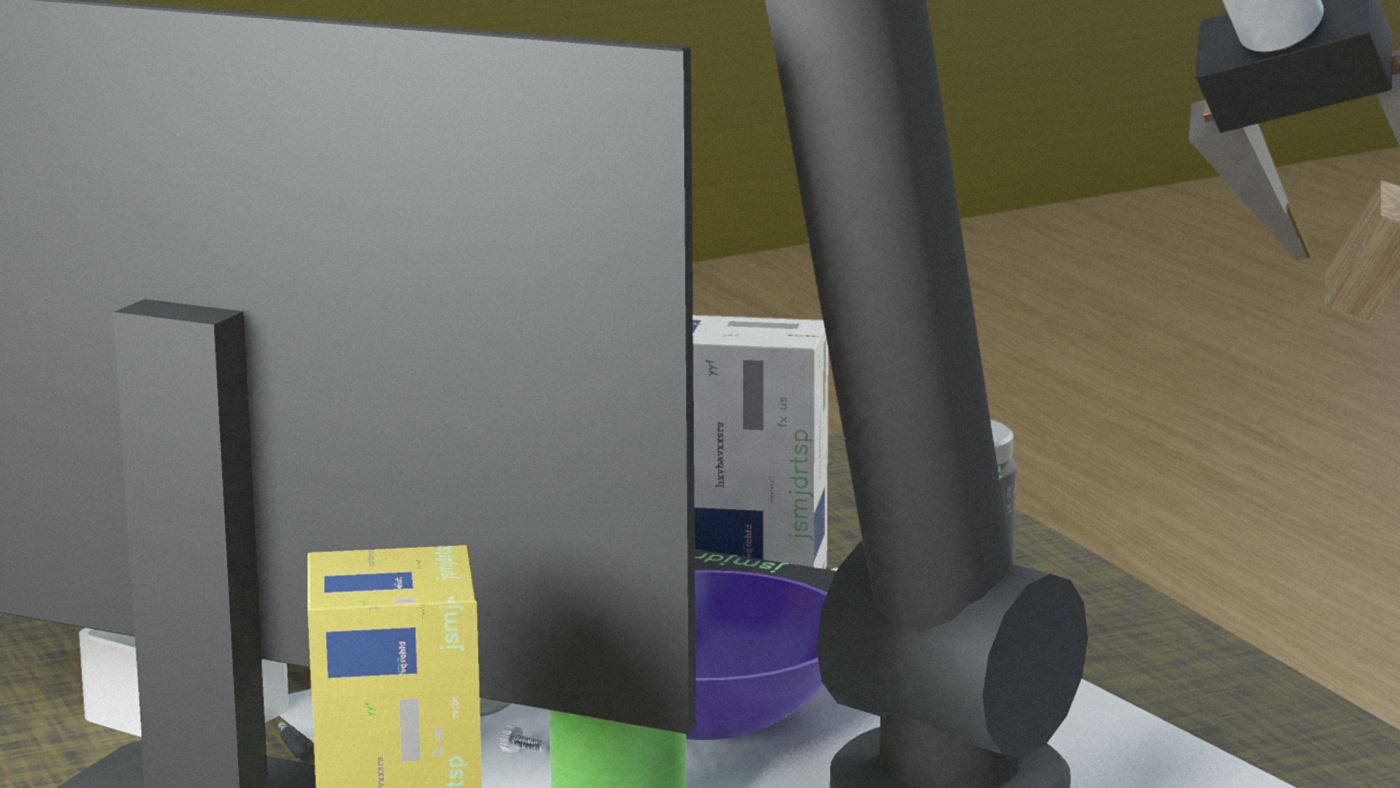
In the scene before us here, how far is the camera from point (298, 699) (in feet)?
5.573

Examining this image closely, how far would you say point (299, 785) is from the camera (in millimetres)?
1565

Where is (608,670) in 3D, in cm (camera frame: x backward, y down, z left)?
(-139.3, 12.6, 4.2)

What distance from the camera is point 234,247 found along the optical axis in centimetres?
141.5

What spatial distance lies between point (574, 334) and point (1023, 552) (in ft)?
2.082

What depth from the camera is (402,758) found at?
1.296 m

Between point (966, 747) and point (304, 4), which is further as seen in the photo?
point (304, 4)

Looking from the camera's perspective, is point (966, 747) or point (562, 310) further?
point (966, 747)

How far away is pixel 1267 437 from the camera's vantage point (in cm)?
479.8

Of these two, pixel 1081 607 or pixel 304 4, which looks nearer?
pixel 1081 607

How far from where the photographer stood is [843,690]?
4.944ft

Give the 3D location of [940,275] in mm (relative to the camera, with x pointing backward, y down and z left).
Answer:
(-1379, -53, -108)

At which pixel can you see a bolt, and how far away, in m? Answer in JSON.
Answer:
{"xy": [517, 740], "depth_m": 1.621}

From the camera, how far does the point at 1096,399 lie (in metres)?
4.996

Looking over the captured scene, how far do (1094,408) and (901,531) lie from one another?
139.88 inches

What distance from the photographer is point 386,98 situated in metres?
1.359

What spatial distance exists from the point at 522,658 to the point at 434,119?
25.2cm

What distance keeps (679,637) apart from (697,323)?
49.7 centimetres
